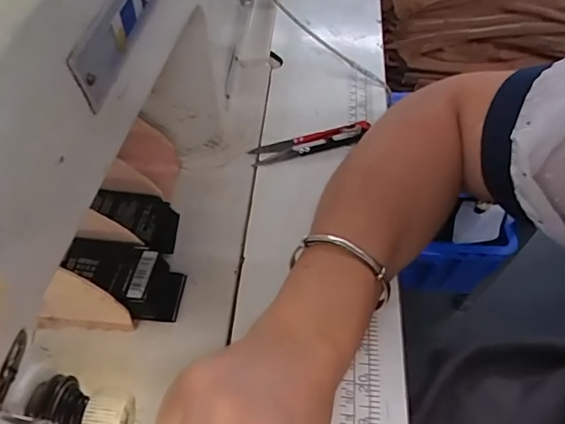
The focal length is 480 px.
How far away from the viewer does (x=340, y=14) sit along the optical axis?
59.1 centimetres

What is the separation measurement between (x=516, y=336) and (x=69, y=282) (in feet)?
3.597

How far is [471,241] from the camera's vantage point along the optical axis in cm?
80.3

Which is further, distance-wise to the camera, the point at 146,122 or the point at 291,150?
the point at 291,150

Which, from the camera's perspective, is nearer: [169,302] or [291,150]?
[169,302]

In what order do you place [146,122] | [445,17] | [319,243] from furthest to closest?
[445,17] → [146,122] → [319,243]

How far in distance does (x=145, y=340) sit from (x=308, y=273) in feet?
0.386

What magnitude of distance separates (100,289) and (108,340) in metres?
0.044

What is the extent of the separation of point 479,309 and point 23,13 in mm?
1124

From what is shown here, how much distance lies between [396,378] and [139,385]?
0.158m

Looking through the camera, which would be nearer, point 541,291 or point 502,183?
point 502,183

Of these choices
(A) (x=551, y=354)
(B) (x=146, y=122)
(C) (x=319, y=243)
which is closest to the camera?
(C) (x=319, y=243)

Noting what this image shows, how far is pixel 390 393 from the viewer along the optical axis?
293 mm

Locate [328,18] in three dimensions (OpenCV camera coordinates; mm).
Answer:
(58, -246, 606)

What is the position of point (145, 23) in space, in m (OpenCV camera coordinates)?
(-0.059, -0.082, 0.208)

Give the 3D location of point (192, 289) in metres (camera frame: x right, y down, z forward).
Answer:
(-0.062, 0.054, 0.330)

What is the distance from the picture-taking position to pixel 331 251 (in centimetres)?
27.9

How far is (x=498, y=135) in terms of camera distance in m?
0.310

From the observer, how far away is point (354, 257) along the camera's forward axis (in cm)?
27.6

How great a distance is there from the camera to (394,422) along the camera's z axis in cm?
28.3

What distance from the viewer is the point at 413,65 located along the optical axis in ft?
1.952

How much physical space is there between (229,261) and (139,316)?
72mm

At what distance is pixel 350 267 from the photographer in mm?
272
